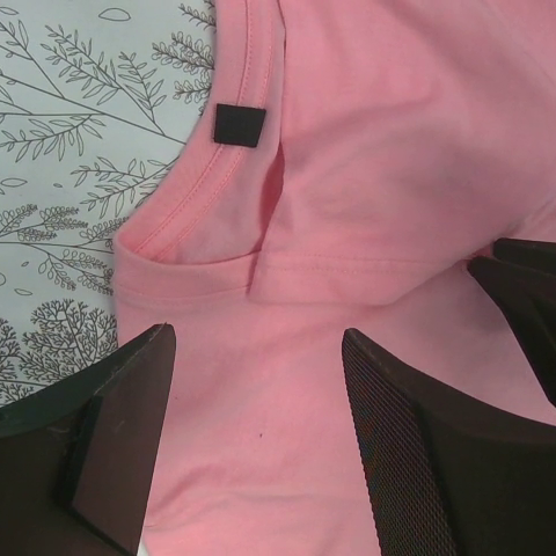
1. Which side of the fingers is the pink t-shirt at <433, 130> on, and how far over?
0.084 m to the right.
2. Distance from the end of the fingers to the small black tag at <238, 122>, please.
0.094 m.
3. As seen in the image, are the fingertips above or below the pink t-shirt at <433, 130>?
Below.
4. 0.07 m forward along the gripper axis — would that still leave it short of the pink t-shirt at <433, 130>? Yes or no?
Yes.
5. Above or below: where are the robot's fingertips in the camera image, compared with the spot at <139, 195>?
Below.
